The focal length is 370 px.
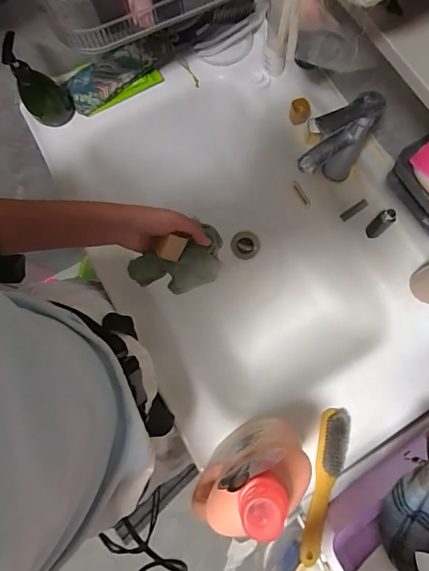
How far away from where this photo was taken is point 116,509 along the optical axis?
1.271 feet

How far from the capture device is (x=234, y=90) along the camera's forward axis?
674mm

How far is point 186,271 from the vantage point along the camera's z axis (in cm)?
49.7

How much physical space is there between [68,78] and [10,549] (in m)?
0.69

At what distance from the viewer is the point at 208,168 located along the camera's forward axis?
71.4 centimetres

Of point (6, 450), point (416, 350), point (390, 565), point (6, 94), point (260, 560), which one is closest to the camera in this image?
point (6, 450)

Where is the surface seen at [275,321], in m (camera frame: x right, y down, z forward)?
(0.120, 0.063, 0.711)

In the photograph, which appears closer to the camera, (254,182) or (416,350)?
(416,350)

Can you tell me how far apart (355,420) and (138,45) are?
705mm

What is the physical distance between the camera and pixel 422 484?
0.39 m

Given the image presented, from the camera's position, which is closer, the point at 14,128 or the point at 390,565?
the point at 390,565

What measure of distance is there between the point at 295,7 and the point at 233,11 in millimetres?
383

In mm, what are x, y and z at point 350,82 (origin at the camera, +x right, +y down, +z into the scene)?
(221, -331, 551)

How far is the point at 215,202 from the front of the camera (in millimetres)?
738

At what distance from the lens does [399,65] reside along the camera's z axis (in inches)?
12.64

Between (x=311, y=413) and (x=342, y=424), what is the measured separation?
49mm

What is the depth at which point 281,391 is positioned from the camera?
0.60 meters

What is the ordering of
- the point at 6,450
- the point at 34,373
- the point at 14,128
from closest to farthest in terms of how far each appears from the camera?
1. the point at 6,450
2. the point at 34,373
3. the point at 14,128

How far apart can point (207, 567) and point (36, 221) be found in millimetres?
1280

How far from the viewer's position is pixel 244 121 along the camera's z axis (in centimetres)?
68.4

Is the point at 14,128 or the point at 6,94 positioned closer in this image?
the point at 6,94

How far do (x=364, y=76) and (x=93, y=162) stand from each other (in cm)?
49.2

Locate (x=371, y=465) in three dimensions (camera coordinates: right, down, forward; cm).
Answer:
(22.6, 25.2, 53.5)
